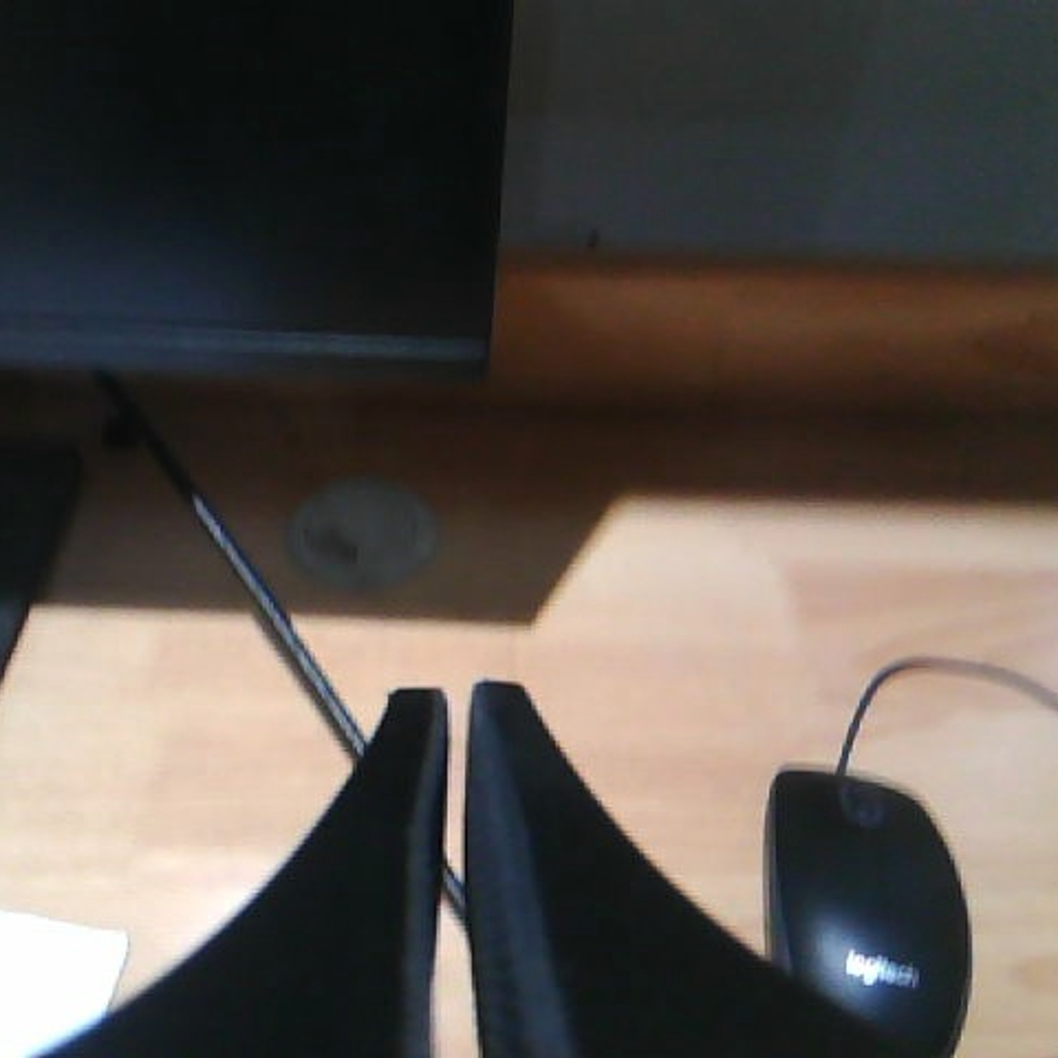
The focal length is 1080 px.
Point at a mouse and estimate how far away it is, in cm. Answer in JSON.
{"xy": [871, 904], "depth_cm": 34.4}
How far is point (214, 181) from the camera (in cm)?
29.2
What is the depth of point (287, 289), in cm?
31.3
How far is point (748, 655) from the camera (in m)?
0.451
